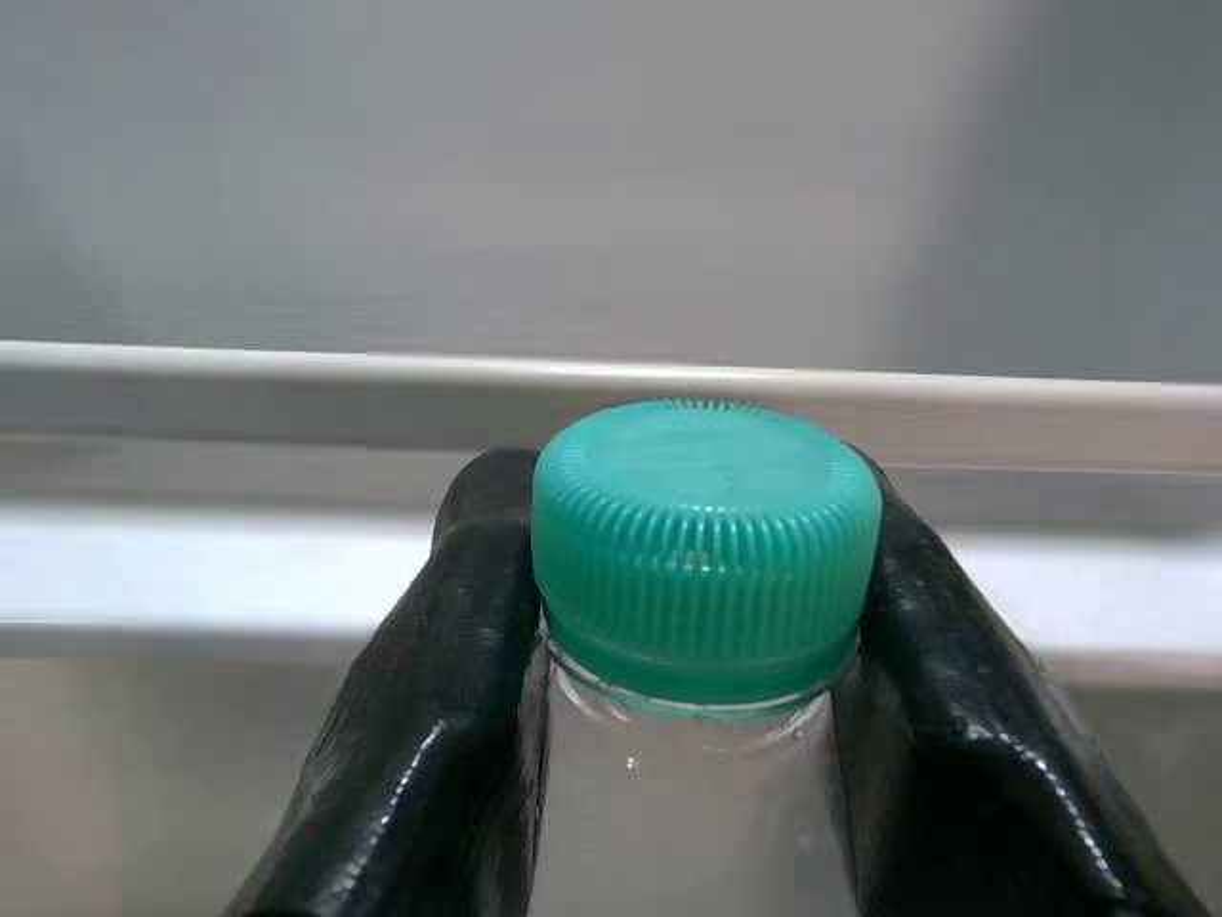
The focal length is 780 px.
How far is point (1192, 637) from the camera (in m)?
0.121
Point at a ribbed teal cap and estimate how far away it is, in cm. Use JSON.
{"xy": [707, 530], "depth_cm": 6.1}
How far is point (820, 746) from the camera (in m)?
0.074
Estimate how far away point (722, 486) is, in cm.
6.6
